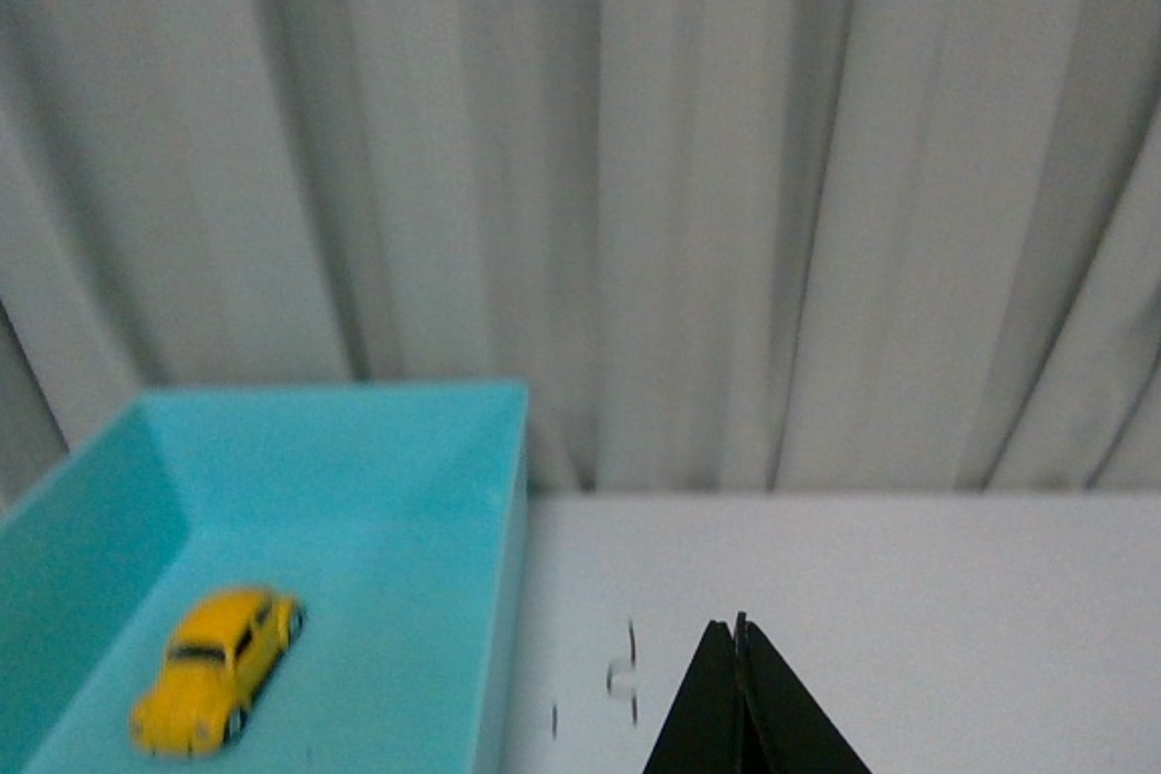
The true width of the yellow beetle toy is 0.048 meters.
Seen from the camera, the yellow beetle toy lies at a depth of 0.390 meters.
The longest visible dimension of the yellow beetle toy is 0.091 meters.
